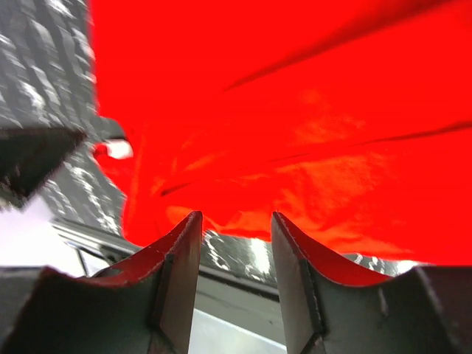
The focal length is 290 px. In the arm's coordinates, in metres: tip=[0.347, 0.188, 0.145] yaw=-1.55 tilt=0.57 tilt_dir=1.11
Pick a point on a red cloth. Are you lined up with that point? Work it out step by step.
Red cloth: at (320, 112)
Where the gripper would land: (313, 124)
Gap right in the picture ≈ 0.004 m
Gap up in the picture ≈ 0.011 m
Picture right, in the arm's axes = (cos(yaw), sin(yaw)) = (cos(-1.55), sin(-1.55)) = (0.021, -1.000)
Picture up, in the arm's axes = (-sin(yaw), cos(yaw)) = (1.000, 0.021)
Move = gap right * picture right + gap up * picture up = 0.004 * (0.021, -1.000) + 0.011 * (1.000, 0.021) = (0.011, -0.004) m
New position = tip + move = (0.347, 0.188) + (0.011, -0.004) = (0.358, 0.184) m
Length of the move = sqrt(0.011^2 + (-0.004)^2) = 0.012 m
Lined up (within 0.02 m)? 0.012 < 0.02, so yes
